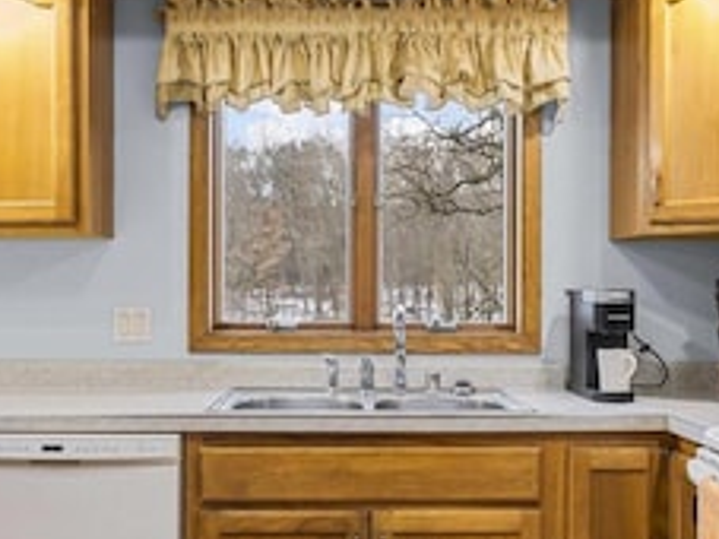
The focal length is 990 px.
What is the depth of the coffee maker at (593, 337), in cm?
267.6
